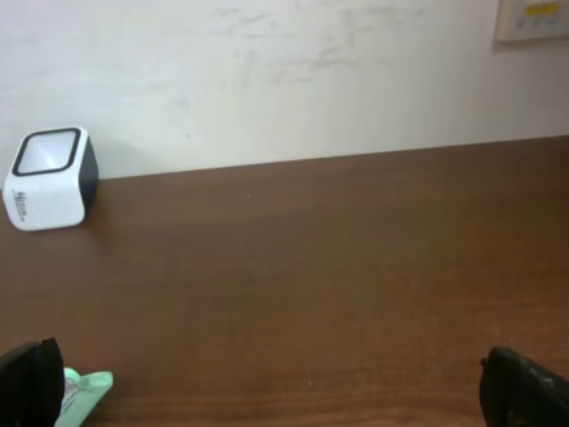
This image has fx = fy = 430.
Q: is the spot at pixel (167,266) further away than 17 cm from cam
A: yes
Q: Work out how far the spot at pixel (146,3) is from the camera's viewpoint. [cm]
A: 51.2 cm
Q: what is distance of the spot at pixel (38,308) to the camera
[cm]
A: 37.8 cm
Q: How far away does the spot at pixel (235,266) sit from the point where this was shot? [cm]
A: 41.6 cm
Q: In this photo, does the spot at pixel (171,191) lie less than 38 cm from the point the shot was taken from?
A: no
